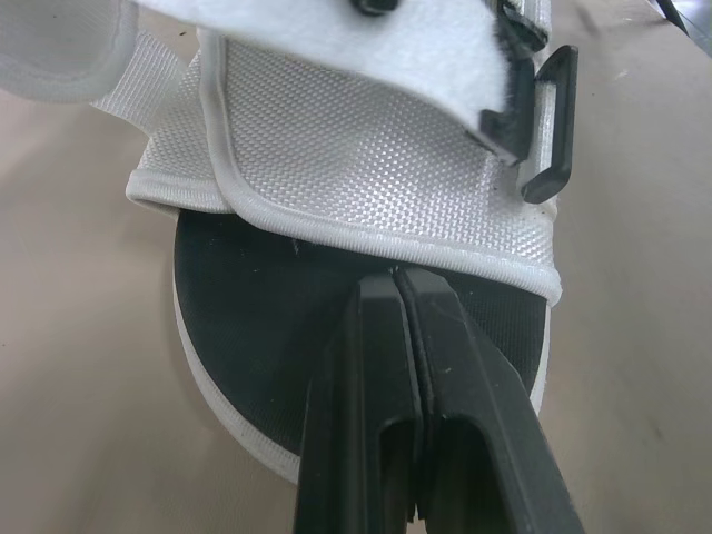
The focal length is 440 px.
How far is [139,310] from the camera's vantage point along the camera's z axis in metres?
0.120

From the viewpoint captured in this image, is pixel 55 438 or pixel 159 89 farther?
pixel 159 89

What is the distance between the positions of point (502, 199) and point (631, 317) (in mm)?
48

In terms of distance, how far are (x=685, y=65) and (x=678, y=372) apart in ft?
0.578

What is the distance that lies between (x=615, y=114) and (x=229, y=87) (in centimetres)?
15.5

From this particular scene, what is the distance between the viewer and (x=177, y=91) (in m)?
0.124

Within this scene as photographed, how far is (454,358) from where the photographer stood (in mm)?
61

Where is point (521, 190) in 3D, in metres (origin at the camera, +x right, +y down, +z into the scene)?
(0.038, -0.018, 0.100)

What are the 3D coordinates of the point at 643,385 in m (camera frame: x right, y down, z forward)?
(0.066, 0.027, 0.100)

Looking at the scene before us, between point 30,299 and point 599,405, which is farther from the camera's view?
point 30,299

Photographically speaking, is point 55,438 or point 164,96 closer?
point 55,438

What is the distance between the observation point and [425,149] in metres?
0.099

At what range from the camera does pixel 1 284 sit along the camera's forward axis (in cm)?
12.7

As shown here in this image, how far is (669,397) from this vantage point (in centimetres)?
9.8

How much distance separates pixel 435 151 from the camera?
0.100 m

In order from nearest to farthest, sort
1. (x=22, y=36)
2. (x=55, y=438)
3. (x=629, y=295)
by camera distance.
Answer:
(x=22, y=36), (x=55, y=438), (x=629, y=295)

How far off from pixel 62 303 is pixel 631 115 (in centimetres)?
21.4

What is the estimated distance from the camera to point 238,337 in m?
0.098

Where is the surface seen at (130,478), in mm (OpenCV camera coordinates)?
(-48, 44, 91)

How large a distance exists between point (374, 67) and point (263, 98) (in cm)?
4.9

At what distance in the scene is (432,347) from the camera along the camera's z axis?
0.062 metres

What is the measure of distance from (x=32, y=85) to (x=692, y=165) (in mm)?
192

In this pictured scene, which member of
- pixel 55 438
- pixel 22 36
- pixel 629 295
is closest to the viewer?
pixel 22 36
